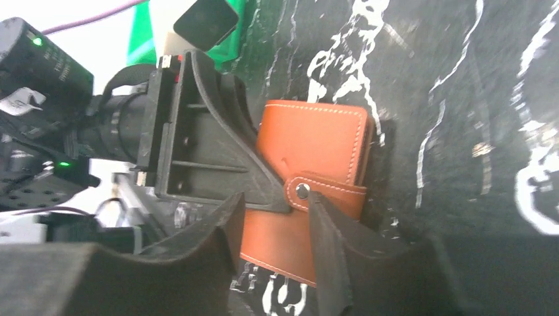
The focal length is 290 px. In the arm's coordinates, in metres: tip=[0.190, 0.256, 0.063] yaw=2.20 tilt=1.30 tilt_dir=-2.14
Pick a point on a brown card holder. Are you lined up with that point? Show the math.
Brown card holder: at (315, 135)
Where the gripper would land if it went straight down: (297, 197)
Gap right in the image ≈ 0.010 m
Gap up in the image ≈ 0.036 m
Image right, in the arm's axes = (cos(yaw), sin(yaw)) = (cos(2.20), sin(2.20)) = (-0.589, 0.808)
Image up, in the arm's axes = (-sin(yaw), cos(yaw)) = (-0.808, -0.589)
Move = gap right · image right + gap up · image up = 0.010 · (-0.589, 0.808) + 0.036 · (-0.808, -0.589) = (-0.035, -0.013) m
Target = tip + move = (0.190, 0.256) + (-0.035, -0.013) = (0.155, 0.243) m
Length of the move = √((-0.035)² + (-0.013)²) = 0.037 m
Lined up (within 0.02 m)? 0.037 ≥ 0.02, so no
